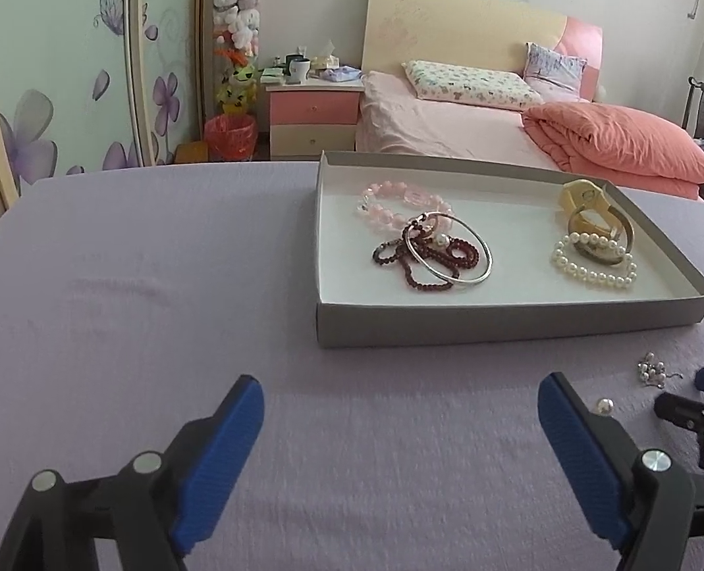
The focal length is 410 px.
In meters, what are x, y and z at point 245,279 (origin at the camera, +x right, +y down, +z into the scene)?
(-0.074, -0.004, 0.276)

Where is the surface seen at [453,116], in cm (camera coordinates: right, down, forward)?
(40.9, -70.5, 154.2)

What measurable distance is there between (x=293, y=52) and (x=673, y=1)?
2.679 metres

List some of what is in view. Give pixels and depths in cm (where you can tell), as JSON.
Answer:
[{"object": "nightstand", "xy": [312, 120], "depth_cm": 185.4}, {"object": "single pearl earring", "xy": [603, 406]}, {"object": "chain", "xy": [654, 370]}, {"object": "pink bead bracelet", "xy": [398, 193]}, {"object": "grey tray", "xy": [510, 321], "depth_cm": 22.6}, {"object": "purple cloth", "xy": [141, 308], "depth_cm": 24.9}]

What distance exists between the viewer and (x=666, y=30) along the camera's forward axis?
5.839ft

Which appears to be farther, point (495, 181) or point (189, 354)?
point (495, 181)

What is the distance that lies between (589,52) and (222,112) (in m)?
2.213

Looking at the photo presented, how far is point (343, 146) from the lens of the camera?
1950mm

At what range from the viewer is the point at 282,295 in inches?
10.51

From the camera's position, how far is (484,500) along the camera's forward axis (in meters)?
0.166

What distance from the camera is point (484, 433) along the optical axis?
19.4 cm

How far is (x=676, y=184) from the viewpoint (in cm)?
113.4

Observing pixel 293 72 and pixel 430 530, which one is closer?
pixel 430 530

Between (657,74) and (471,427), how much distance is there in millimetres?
3233

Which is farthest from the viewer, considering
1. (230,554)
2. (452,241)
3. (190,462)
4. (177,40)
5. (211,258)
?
(177,40)

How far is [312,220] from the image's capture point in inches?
13.30

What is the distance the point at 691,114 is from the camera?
1.875 meters

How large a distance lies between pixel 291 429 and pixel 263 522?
5.2cm
